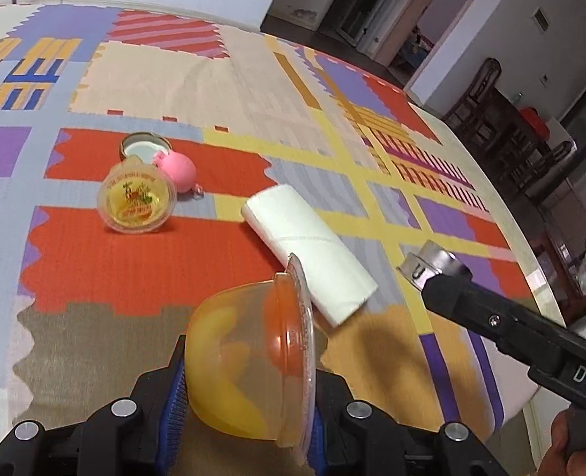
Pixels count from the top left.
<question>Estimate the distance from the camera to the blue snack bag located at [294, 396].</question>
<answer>I can't see the blue snack bag here.</answer>
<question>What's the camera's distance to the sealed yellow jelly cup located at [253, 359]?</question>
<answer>From where the picture was taken, the sealed yellow jelly cup located at [253, 359] is about 91 millimetres away.</answer>
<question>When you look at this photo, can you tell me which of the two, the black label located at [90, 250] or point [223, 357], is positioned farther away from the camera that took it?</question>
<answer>This image doesn't seem to have a black label in it.</answer>
